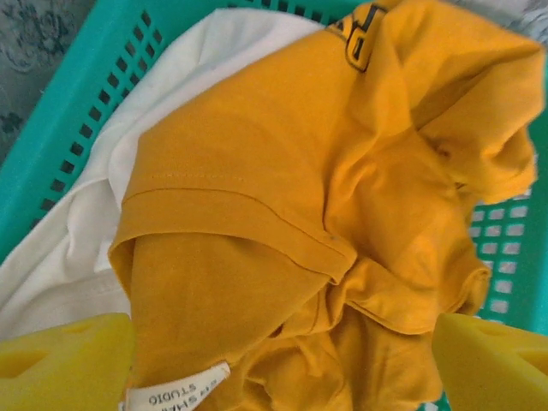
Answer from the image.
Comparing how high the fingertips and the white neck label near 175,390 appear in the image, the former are higher.
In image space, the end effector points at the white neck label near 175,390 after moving down.
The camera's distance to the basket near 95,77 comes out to 17 centimetres.
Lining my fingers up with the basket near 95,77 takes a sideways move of 9 centimetres left.
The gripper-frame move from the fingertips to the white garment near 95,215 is 9 centimetres left, 0 centimetres up and 7 centimetres forward.
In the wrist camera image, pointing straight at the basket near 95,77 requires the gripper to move up.
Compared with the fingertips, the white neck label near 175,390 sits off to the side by 3 centimetres left.
